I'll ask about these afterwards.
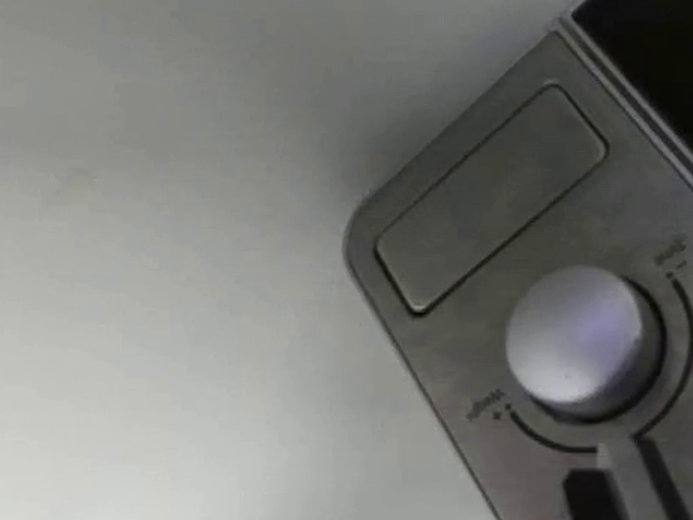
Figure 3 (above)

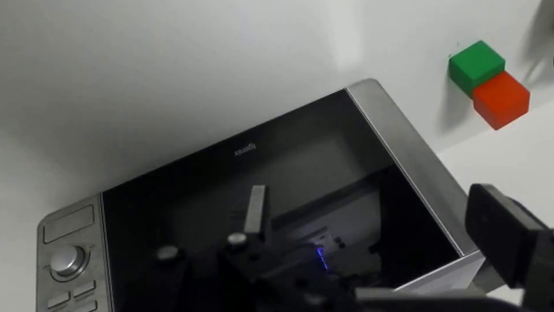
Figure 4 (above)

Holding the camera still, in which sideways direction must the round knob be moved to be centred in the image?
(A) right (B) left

(A) right

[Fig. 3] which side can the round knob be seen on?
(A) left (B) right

(B) right

